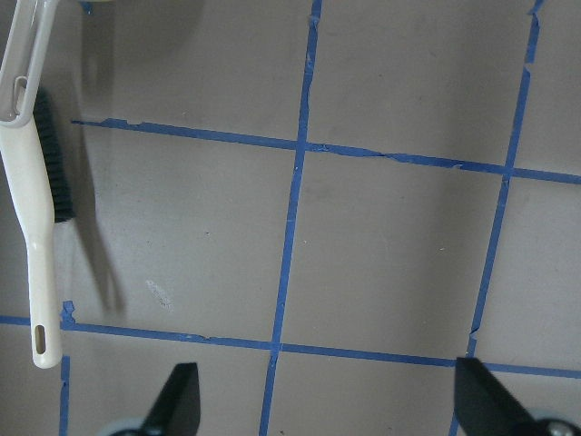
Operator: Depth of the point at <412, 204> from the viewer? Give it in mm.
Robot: 482 millimetres.
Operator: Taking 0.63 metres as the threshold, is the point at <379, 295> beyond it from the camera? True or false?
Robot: False.
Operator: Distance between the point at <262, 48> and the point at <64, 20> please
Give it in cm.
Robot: 20.9 centimetres.
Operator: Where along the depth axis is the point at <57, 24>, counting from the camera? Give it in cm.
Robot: 44.0 centimetres.
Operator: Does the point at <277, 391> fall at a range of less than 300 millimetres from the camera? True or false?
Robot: False.
